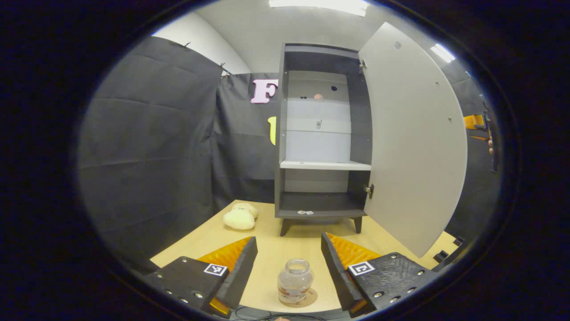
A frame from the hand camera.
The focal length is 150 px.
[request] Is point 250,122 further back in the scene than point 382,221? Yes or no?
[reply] yes
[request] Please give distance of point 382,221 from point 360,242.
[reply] 7.3 inches
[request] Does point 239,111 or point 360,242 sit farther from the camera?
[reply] point 239,111
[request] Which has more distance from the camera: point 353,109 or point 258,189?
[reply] point 258,189
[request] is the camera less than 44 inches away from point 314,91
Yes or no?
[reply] yes
